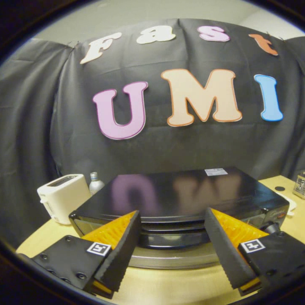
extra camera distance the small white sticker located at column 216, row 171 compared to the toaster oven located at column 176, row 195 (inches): 3.3
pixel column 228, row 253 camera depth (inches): 2.2
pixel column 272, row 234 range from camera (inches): 2.0
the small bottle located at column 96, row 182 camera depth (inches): 17.6
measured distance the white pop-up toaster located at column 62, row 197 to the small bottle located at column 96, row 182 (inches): 5.8
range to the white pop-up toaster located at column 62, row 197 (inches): 15.1
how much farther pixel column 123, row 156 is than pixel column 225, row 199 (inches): 20.3
